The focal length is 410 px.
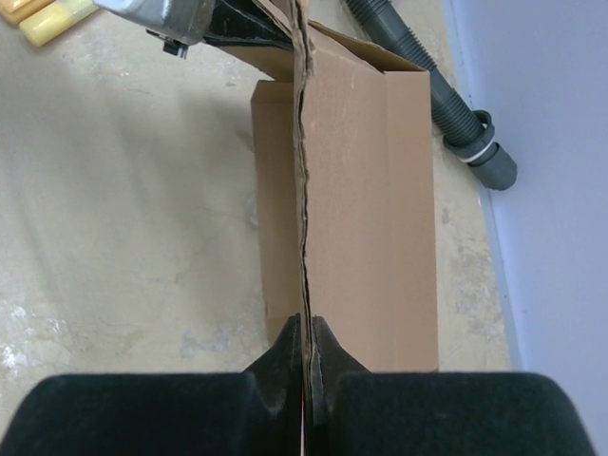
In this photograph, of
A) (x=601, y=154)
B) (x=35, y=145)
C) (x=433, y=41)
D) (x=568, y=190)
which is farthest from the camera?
(x=433, y=41)

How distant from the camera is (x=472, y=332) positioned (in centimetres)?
61.7

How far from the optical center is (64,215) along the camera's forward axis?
0.421 meters

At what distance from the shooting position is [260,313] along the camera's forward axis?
497 millimetres

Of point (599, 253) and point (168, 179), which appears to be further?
point (599, 253)

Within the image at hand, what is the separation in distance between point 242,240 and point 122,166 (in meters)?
0.152

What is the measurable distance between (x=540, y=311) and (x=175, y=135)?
22.69 inches

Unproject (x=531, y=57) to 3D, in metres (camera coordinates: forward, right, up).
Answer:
(0.531, 0.297, 0.223)

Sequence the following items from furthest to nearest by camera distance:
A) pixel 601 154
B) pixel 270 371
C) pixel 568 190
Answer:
pixel 568 190 → pixel 601 154 → pixel 270 371

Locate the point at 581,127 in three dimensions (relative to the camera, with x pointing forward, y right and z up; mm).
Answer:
(496, 341, 123)

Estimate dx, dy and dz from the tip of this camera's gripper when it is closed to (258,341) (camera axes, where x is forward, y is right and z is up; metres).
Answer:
(0.348, -0.056, -0.108)

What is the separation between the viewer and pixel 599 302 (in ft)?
1.741

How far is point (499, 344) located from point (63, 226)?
62.1 centimetres

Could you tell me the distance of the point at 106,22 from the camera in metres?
0.432

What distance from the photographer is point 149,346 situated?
0.452 metres

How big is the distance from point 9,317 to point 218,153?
0.877 ft

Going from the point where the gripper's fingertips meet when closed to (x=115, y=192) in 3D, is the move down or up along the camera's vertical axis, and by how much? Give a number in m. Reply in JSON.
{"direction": "up", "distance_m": 0.066}

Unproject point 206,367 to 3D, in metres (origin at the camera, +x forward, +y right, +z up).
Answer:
(0.474, -0.112, -0.160)

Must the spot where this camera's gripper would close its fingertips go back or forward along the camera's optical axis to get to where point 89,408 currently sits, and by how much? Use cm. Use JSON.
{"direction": "back", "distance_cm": 11.5}

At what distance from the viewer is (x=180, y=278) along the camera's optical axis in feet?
1.518

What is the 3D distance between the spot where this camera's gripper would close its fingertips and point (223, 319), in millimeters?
355

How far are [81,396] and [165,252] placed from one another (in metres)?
0.444

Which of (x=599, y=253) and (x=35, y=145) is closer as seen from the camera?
(x=35, y=145)

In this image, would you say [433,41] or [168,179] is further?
[433,41]

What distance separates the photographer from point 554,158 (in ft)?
1.762

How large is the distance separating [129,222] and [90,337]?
0.414ft

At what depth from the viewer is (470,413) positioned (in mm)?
32
